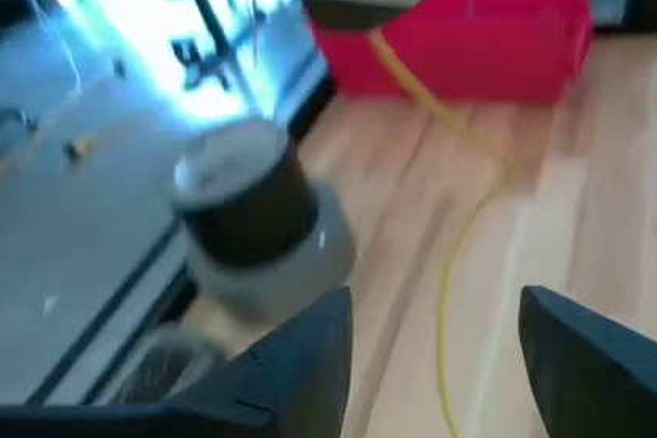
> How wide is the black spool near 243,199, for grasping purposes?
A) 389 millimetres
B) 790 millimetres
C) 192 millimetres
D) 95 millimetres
D
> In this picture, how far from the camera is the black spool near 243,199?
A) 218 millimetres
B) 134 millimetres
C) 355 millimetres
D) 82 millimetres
C
